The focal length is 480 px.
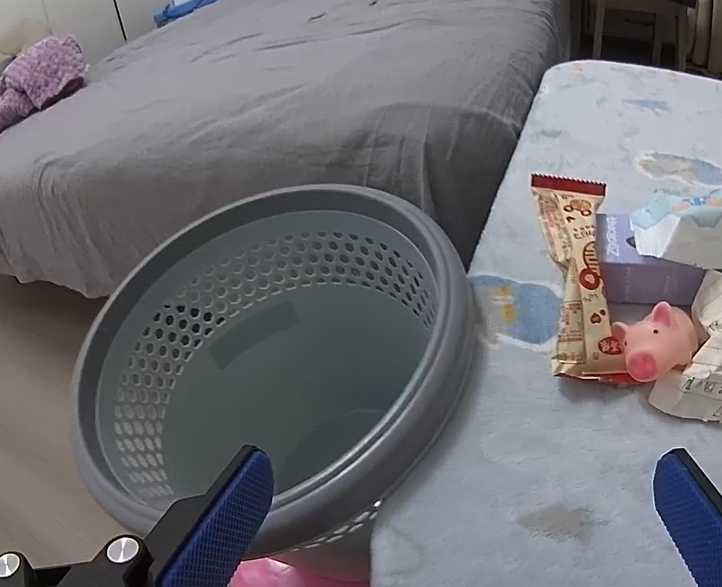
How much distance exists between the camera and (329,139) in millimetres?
440

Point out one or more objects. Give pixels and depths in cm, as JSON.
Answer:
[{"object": "tissue pack", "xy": [712, 240], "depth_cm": 18.3}, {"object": "small pink pig toy", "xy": [650, 337], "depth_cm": 18.3}, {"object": "grey perforated basket", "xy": [278, 358], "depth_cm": 44.9}, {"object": "snack wrapper", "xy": [577, 280], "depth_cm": 21.3}, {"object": "bed", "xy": [325, 54], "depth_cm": 60.3}]

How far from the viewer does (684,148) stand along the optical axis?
0.350 m

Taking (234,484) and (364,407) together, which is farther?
(364,407)

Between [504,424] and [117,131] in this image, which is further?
[117,131]

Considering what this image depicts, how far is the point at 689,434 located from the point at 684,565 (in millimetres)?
66

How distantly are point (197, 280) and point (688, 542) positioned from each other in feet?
1.225

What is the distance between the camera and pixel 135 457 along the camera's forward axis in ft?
0.941

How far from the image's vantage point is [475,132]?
41.3cm

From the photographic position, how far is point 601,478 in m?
0.175

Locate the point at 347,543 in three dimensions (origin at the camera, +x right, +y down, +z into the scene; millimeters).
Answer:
(-11, 113, 198)

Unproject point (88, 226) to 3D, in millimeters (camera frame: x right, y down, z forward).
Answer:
(-453, -111, 688)

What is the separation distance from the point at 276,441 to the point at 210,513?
1.302ft

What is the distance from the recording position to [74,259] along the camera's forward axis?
774 millimetres

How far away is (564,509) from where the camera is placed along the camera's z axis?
0.171 meters

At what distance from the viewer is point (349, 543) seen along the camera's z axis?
0.649 ft

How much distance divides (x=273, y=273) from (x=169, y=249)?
0.093 meters

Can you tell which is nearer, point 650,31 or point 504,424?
point 504,424
